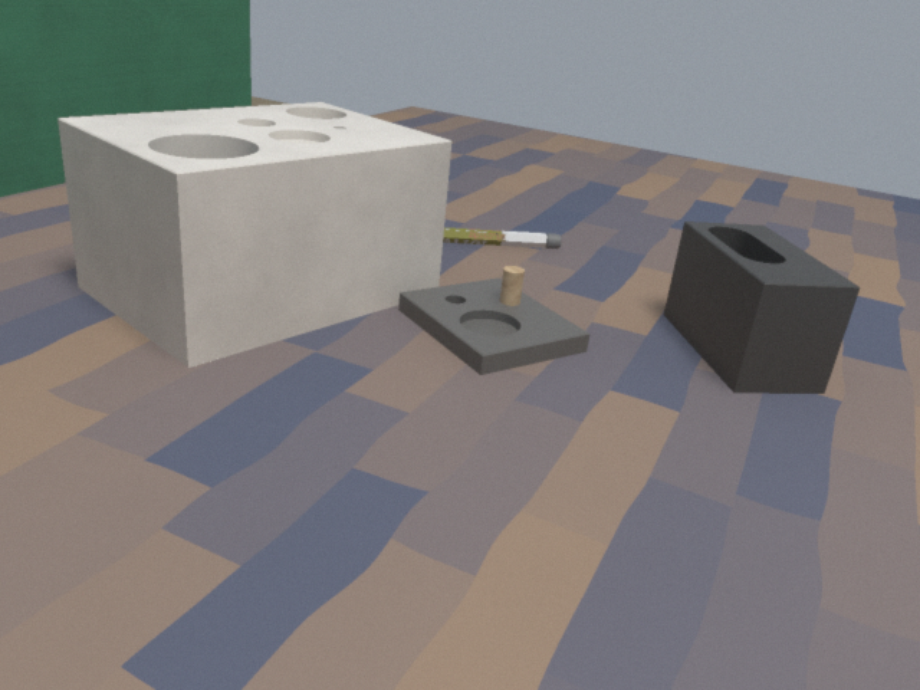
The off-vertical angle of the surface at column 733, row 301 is 0 deg.
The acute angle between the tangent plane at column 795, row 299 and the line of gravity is 0 deg.
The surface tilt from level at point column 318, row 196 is 90 deg.
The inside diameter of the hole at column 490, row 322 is 2.5 cm.
